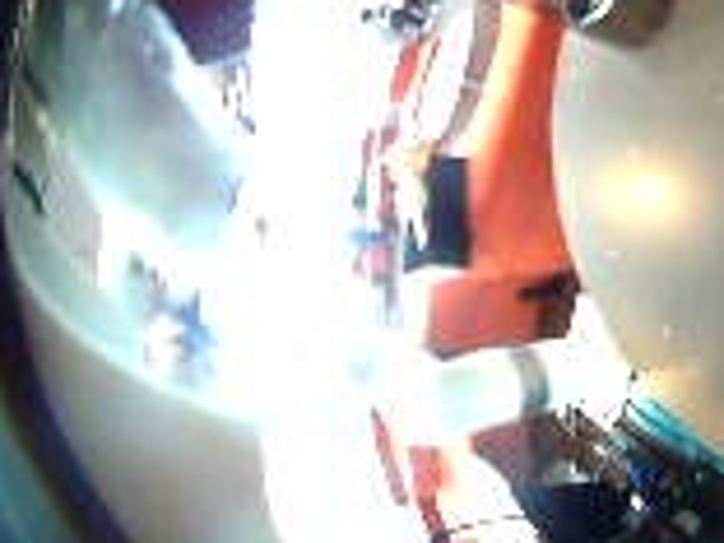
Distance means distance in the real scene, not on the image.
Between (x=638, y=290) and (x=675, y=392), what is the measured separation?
0.395 ft

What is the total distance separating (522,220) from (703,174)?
903 millimetres

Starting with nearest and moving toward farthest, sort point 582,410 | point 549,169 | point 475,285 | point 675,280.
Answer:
point 675,280, point 582,410, point 549,169, point 475,285

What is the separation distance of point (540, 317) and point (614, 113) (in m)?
1.556

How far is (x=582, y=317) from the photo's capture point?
1.618 feet

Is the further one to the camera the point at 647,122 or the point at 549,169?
the point at 549,169

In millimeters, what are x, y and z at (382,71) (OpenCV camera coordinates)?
(43, -2603, 4683)

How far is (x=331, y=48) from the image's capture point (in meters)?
4.779

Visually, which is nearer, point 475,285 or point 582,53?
point 582,53

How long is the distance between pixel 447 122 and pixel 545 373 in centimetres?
179.3

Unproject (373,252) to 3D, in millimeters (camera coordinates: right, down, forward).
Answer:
(137, -211, 4471)

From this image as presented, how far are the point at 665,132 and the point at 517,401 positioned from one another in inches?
14.63

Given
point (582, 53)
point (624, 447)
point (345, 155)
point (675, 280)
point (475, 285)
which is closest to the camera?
point (675, 280)

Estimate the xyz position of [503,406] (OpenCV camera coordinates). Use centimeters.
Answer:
(14.8, 17.0, 42.6)

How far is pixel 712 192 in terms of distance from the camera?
7.65 inches

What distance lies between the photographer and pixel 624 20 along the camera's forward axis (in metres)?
0.224

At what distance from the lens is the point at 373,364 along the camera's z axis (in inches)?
19.69

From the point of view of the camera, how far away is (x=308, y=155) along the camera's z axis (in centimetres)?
515.6

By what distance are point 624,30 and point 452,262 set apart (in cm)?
90.4

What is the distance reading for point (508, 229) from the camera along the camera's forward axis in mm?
1098

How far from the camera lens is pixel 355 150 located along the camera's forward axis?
5.215 metres

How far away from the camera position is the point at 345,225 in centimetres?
505.1
